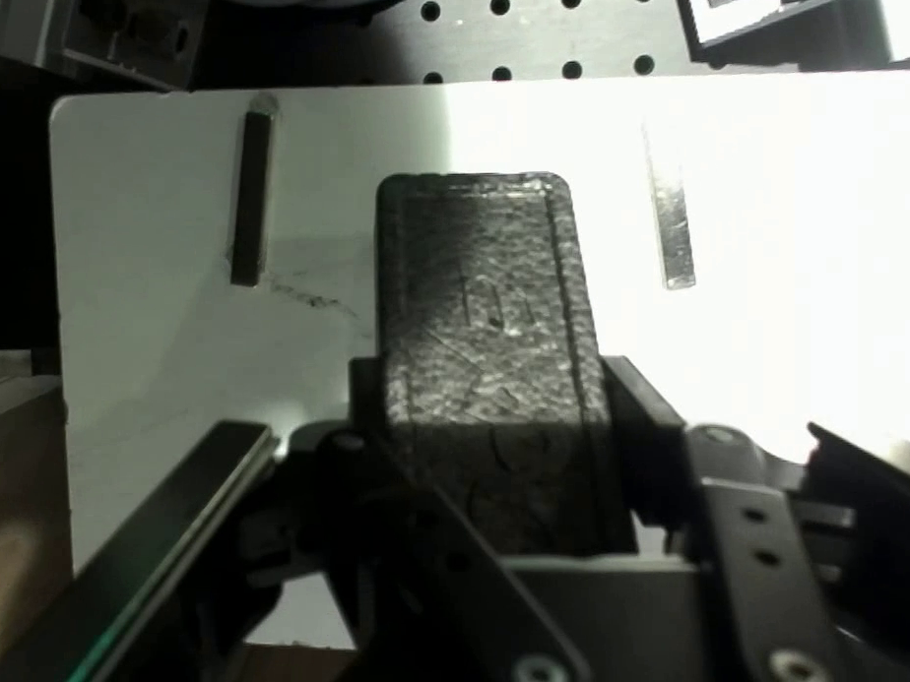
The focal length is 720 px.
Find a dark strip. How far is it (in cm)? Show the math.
Pixel: (257, 127)
Edge pixels: (246, 285), (256, 111)
Span in the image = √((256 − 246)² + (285 − 111)²) = 174 px
Actual span ≈ 5.9 cm
Distance = focal length × actual span / span in the image = 720 × 5.9 / 174 = 24.4 cm
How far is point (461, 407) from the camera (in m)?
0.15
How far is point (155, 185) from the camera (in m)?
0.26
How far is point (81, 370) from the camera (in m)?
0.27
